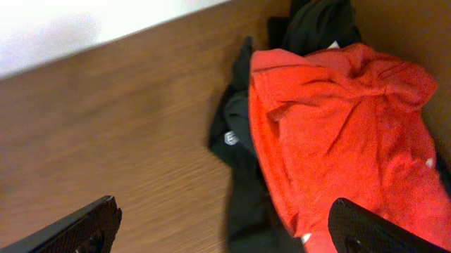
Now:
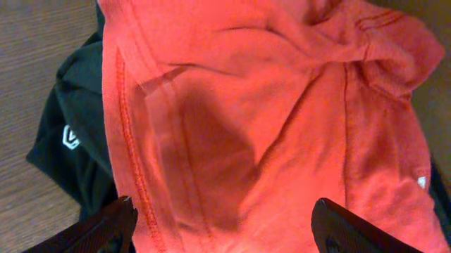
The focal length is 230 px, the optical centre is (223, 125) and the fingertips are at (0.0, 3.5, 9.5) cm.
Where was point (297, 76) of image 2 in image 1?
[346, 104]
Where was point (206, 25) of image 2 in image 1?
[299, 82]
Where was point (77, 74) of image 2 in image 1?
[235, 108]
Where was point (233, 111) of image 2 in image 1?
[314, 124]
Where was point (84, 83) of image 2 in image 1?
[239, 113]
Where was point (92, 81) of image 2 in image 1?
[243, 111]
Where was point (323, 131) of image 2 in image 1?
[362, 133]
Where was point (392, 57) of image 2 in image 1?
[401, 92]
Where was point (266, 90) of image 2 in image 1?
[330, 112]
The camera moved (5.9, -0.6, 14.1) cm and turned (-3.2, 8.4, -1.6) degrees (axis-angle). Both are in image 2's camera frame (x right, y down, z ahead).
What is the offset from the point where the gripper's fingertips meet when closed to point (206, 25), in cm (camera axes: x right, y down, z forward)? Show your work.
In image 1: (299, 82)
Lens distortion: small
Corrected for the turn = (299, 82) rotated by (3.2, -8.4, 1.6) degrees = (265, 72)
Parallax in x = 265 - 206 = 59 px
Pixels from centre = 265 - 223 = 42 px
Depth = (focal length × move right - pixels from centre × move ahead) / parallax = (230 × 5.9 - 42 × 14.1) / 59 = (1357 - 592.2) / 59 = 764.8 / 59 = 13.0 cm
Right of the camera = (x - centre x) × depth / focal length = (206 - 223) × 13.0 / 230 = -1.0 cm
Down from the camera = (y - centre y) × depth / focal length = (25 - 125) × 13.0 / 230 = -5.7 cm
Offset = (right, down, depth) - fingertips = (-1.0, -5.7, 13.0) - (0.0, 3.5, 9.5) = (-1.0, -9.2, 3.5) cm
Would the fingertips close on that exact spot? no
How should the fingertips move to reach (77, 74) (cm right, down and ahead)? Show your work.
In image 1: (235, 108)
Lens distortion: small
Corrected for the turn = (235, 108) rotated by (3.2, -8.4, 1.6) degrees = (202, 95)
Parallax in x = 202 - 77 = 125 px
Pixels from centre = 202 - 223 = -21 px
Depth = (focal length × move right - pixels from centre × move ahead) / parallax = (230 × 5.9 - (-21) × 14.1) / 125 = (1357 - (-296.1)) / 125 = 1653.1 / 125 = 13.2 cm
Right of the camera ≈ -8.5 cm
Down from the camera ≈ -3.0 cm
Offset = (right, down, depth) - fingertips = (-8.5, -3.0, 13.2) - (0.0, 3.5, 9.5) = (-8.5, -6.5, 3.7) cm
Would the fingertips close on that exact spot? no
